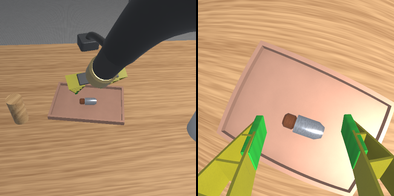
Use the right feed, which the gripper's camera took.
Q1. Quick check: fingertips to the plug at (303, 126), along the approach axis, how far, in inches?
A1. 1.0 in

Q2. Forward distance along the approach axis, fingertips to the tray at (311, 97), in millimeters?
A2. 61 mm

